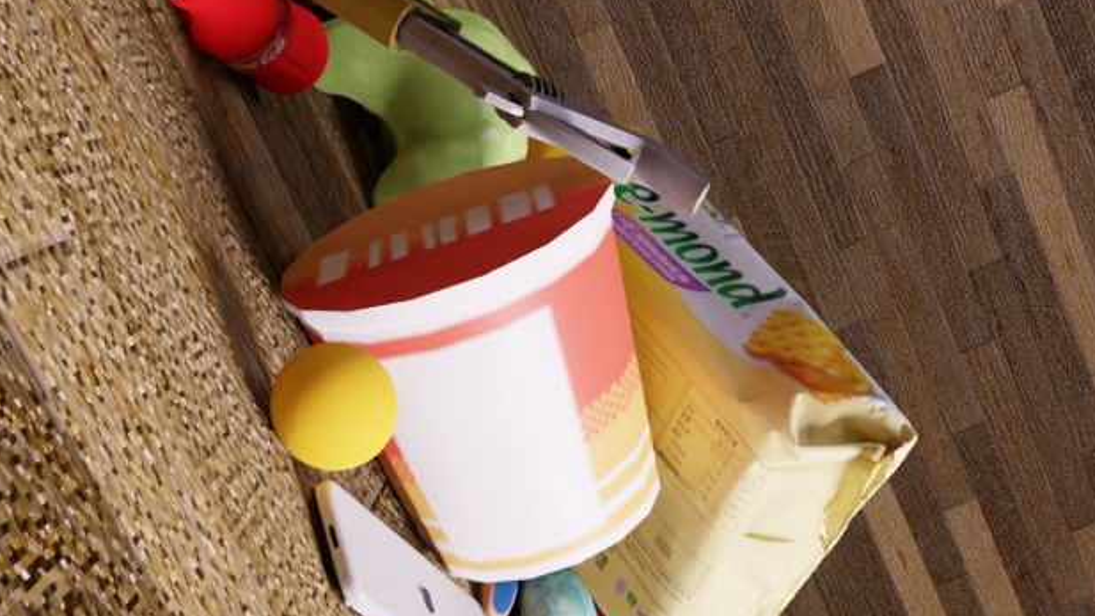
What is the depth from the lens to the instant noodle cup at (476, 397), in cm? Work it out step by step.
Opposite edges: (409, 191), (620, 542)
Physical size across the view ~ 15.3 cm
Size in pixels = sqrt((620 - 409)**2 + (542 - 191)**2) = 410 px
Focal length ~ 1630 px
Depth = focal length * physical size / size in pixels = 1630 * 15.3 / 410 = 60.8 cm
